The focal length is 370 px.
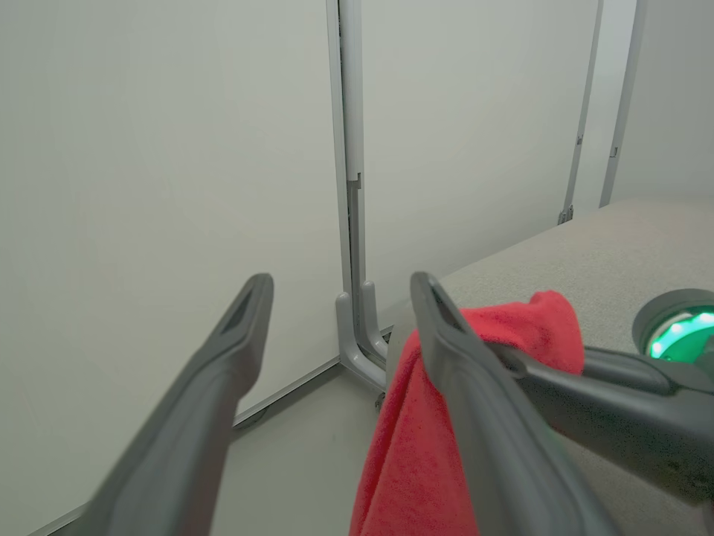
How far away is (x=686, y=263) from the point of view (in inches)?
22.92

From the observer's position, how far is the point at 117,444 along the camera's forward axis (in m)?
0.589

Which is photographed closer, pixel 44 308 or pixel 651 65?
pixel 44 308

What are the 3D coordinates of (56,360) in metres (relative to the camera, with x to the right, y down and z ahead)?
(-0.421, 0.131, 0.497)

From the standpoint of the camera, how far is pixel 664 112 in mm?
1132

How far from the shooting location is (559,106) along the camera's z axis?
3.985 ft

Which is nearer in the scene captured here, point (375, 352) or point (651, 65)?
point (375, 352)

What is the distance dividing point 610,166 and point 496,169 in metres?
0.587

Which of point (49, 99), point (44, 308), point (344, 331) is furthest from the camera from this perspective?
point (344, 331)

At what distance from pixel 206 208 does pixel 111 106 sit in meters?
0.186

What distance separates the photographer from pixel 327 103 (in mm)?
664

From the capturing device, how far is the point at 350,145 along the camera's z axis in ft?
2.396

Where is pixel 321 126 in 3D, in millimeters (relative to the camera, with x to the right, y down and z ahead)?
(-64, -264, 670)

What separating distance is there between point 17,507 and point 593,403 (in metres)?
0.774

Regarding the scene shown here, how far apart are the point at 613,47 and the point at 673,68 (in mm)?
206

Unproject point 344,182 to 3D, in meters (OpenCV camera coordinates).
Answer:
(-0.024, -0.177, 0.747)

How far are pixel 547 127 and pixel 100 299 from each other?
133.2 centimetres

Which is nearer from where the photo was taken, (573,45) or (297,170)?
(297,170)

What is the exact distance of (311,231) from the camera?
0.727m

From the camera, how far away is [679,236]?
0.696 meters

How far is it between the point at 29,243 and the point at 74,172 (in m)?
0.106

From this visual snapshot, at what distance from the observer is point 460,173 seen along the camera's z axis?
0.984m

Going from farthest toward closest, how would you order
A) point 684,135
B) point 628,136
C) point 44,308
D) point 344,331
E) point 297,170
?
1. point 628,136
2. point 684,135
3. point 344,331
4. point 297,170
5. point 44,308
